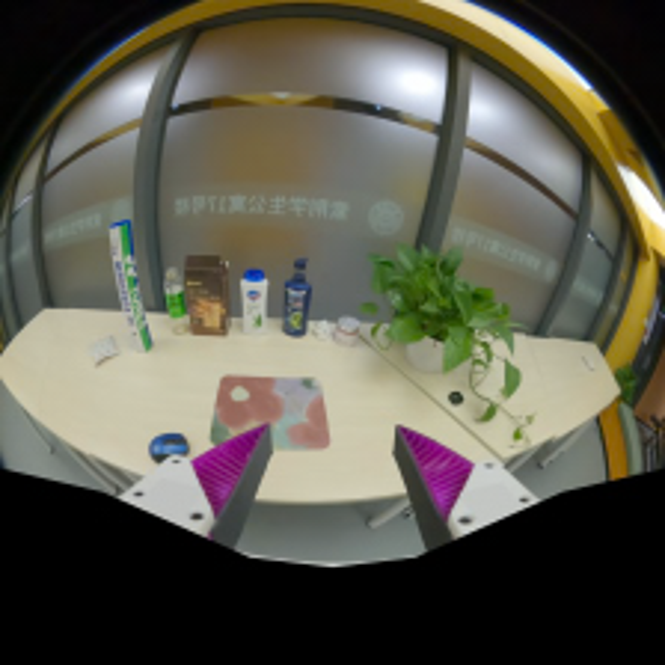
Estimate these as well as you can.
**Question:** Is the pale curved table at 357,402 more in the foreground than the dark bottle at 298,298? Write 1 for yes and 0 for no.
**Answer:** 1

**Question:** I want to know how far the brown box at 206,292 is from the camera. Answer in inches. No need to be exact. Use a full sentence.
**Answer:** The estimated depth of the brown box at 206,292 from the camera is 26 in.

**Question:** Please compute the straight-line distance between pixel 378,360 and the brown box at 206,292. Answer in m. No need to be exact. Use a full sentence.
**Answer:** A straight line from pixel 378,360 to the brown box at 206,292 would be 0.54 m long.

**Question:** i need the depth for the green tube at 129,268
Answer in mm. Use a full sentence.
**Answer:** The green tube at 129,268 has a depth from the camera of 487 mm.

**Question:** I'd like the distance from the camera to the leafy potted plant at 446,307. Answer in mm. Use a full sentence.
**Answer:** The leafy potted plant at 446,307 is at a depth of 623 mm.

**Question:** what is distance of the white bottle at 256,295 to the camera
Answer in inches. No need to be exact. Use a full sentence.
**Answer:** The estimated depth of the white bottle at 256,295 from the camera is 28 in.

